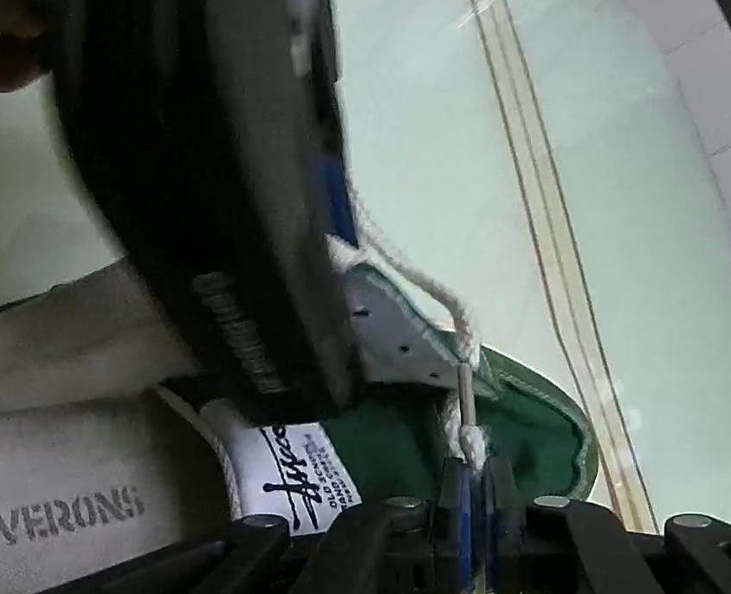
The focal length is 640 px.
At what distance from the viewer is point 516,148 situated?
0.41 meters

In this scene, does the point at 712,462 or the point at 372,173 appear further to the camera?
the point at 712,462

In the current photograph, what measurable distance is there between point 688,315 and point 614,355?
15.2cm

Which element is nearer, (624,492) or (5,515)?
(5,515)

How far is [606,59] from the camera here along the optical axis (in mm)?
581

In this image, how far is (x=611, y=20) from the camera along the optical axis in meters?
0.64

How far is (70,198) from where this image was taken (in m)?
0.22

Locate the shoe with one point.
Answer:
(36, 441)

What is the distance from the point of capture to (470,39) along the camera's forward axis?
42.3 cm

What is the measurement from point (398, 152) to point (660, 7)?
2080mm

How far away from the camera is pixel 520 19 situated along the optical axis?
0.48m

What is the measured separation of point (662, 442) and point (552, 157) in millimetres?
216

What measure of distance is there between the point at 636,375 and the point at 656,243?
0.15 meters

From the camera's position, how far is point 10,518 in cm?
13.6

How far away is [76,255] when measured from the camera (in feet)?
0.70

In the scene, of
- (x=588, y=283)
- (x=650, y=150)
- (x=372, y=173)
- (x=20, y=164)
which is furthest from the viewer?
(x=650, y=150)

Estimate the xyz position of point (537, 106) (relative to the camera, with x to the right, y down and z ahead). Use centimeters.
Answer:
(12.2, -14.0, 44.8)

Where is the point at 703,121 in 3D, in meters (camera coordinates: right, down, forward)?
(1.061, -0.578, 1.820)
